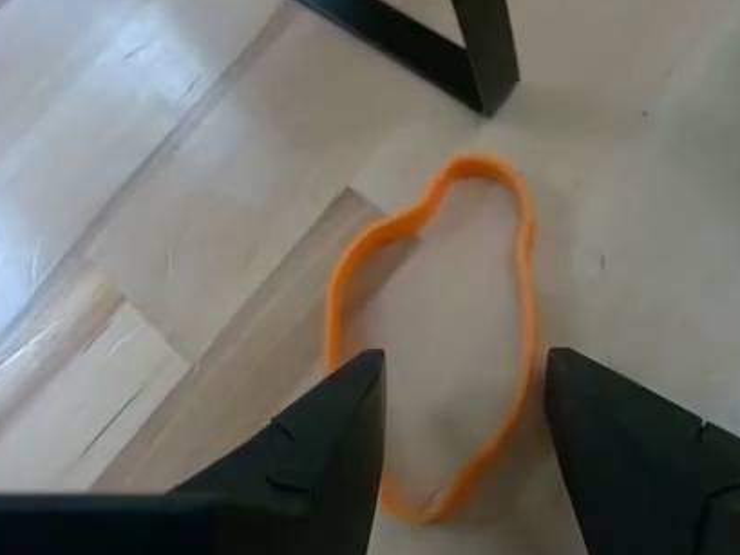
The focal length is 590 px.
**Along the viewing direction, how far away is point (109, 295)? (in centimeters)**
Its depth is about 14.2 cm.

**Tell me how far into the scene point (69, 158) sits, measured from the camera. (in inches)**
Estimated at 6.2 in.

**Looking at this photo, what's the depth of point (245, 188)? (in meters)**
It's about 0.141 m away.

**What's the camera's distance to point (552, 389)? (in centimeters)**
Somewhere near 10.1 cm.

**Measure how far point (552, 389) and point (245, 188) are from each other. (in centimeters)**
I'd say 8.4 cm.

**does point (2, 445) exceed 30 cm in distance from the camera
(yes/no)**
no

